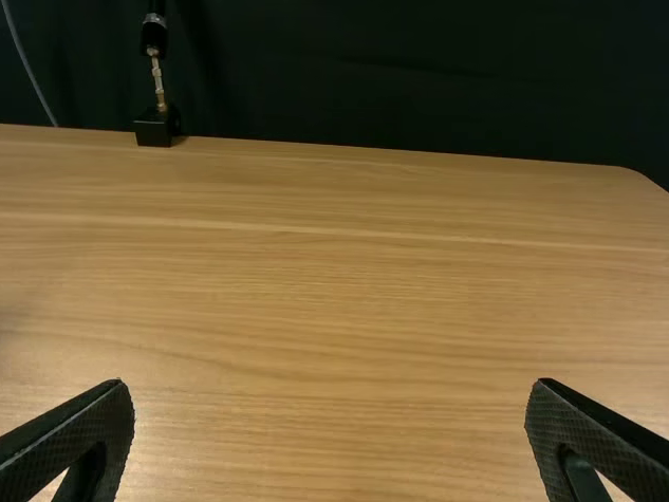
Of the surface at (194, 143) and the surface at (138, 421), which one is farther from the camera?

surface at (194, 143)

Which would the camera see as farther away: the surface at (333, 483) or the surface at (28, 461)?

surface at (333, 483)

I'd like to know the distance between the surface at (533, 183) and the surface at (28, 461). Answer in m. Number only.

0.592

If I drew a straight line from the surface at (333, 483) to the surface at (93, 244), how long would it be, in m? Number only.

0.301

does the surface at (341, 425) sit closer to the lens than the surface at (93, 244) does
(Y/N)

Y

